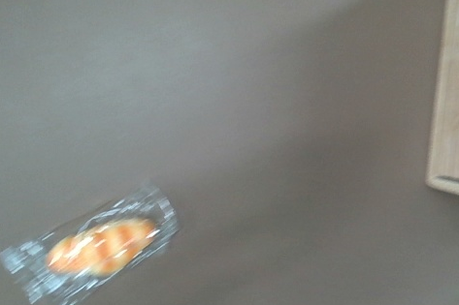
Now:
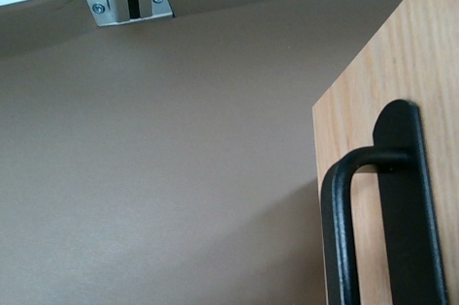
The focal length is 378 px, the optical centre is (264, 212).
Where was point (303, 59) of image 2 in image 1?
out of view
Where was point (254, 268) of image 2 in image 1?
[386, 12]
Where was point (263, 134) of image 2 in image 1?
out of view
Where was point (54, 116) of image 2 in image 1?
out of view
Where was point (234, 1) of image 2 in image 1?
out of view
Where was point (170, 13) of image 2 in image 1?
out of view
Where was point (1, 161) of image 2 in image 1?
out of view
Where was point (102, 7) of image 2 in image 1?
out of view
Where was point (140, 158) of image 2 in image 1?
out of view
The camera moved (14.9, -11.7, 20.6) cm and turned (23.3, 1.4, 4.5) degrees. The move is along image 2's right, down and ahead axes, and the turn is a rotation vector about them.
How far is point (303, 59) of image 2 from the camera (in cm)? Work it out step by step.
Match in image 1: out of view, so can't triangulate
Estimated depth ≈ 43.5 cm
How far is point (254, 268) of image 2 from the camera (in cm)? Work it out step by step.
Match in image 1: (386, 12)
Lens distortion: small
With the camera's turn undone = (386, 12) rotated by (-23.3, -1.4, -4.5) degrees = (354, 175)
Disparity in x = 354 − 254 = 100 px
Pixels from centre = 354 − 264 = 90 px
Depth = (focal length × move right − pixels from centre × move ahead) / disparity = (378 × 14.9 − 90 × 20.6) / 100 = (5632.2 − 1854) / 100 = 3778.2 / 100 = 37.8 cm
